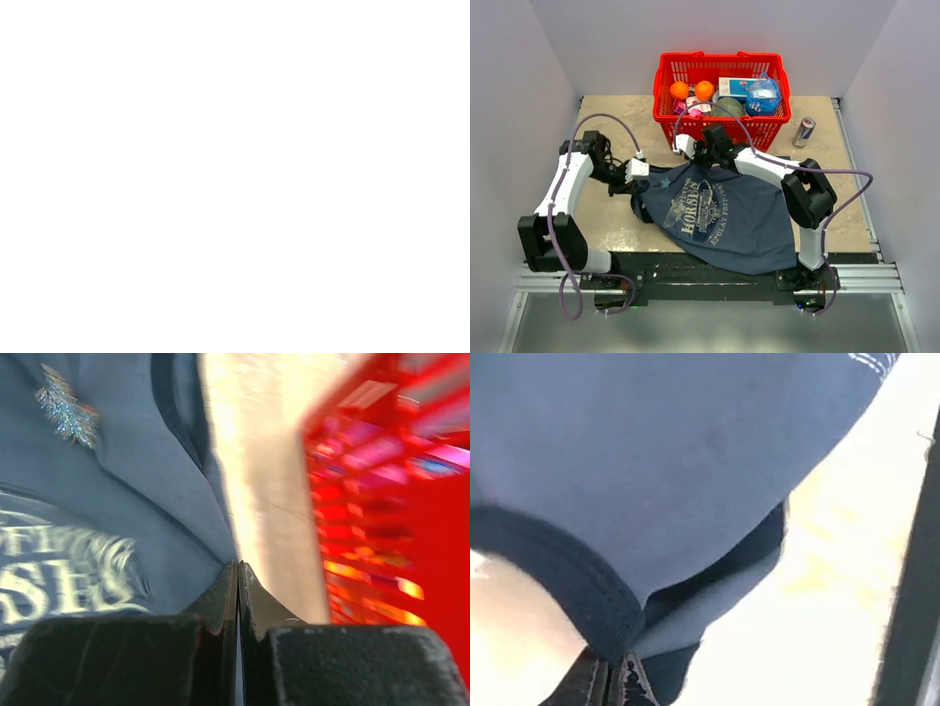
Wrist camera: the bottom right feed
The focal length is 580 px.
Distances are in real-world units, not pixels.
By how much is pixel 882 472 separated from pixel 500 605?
0.184 meters

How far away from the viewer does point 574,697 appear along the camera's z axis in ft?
0.340

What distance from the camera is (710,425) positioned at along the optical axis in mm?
239

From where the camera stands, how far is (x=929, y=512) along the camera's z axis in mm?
284

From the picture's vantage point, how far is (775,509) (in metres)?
0.260

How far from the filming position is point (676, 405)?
0.237m

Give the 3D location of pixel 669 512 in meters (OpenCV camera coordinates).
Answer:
(-0.015, -0.007, 0.233)

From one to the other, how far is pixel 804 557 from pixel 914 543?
54mm

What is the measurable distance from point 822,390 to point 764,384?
0.024 meters

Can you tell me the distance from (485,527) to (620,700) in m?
0.152

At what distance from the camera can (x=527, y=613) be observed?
249 mm

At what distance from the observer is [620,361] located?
9.11 inches

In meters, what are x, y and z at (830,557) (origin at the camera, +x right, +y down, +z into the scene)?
(0.058, 0.013, 0.276)

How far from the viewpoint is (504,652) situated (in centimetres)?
24.8

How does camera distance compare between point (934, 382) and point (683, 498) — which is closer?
point (683, 498)

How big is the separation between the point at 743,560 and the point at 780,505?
0.102 ft

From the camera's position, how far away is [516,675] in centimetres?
25.0

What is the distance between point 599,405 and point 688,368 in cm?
3.9

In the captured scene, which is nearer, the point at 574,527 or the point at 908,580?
the point at 574,527

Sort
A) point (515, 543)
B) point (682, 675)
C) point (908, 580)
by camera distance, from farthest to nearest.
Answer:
point (908, 580)
point (682, 675)
point (515, 543)

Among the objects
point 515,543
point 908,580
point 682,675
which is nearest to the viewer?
point 515,543

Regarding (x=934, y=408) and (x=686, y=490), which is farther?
(x=934, y=408)

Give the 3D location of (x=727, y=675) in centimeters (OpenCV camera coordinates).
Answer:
(1.0, 6.9, 27.1)
